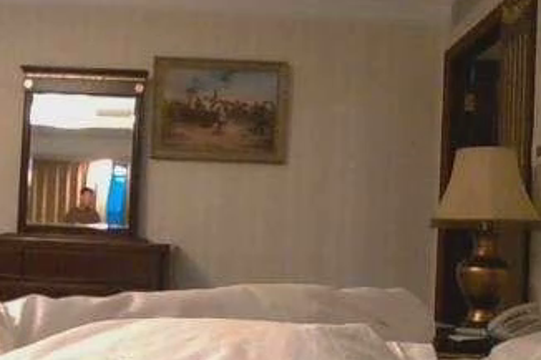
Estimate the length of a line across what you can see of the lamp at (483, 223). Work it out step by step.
Actual span ~ 55.5 cm
Edge pixels: (460, 288), (511, 150)
Span in pixels = sqrt((511 - 460)**2 + (288 - 150)**2) = 147 px
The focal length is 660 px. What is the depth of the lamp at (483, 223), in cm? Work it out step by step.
Distance from the camera = focal length * actual span / span in pixels = 660 * 55.5 / 147 = 249.2 cm
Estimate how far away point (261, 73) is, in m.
3.68
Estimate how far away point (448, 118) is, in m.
3.59
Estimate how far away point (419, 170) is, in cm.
369.1
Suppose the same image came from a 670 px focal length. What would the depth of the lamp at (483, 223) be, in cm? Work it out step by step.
Distance from the camera = focal length * actual span / span in pixels = 670 * 55.5 / 147 = 253.0 cm
